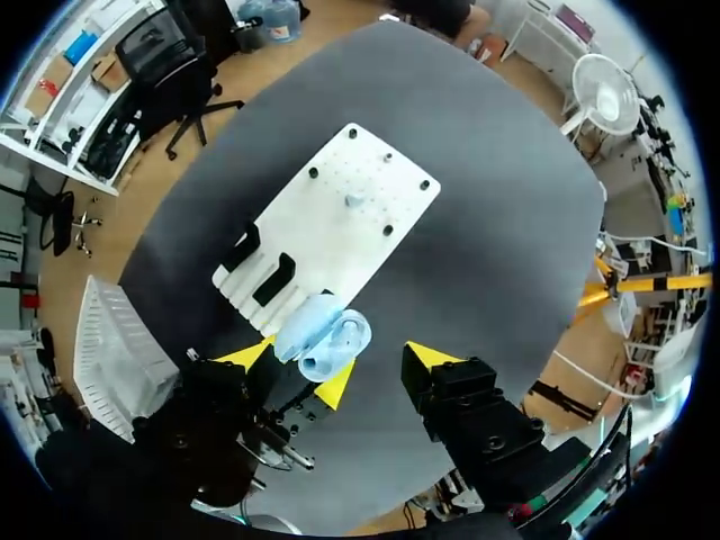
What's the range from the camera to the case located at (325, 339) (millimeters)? 129
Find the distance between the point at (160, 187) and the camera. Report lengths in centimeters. 112.0
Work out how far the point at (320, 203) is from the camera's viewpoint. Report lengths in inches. 11.5
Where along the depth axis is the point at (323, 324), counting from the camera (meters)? 0.129
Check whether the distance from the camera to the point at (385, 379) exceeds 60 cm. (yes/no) no
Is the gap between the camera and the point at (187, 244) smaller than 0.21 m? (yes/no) no
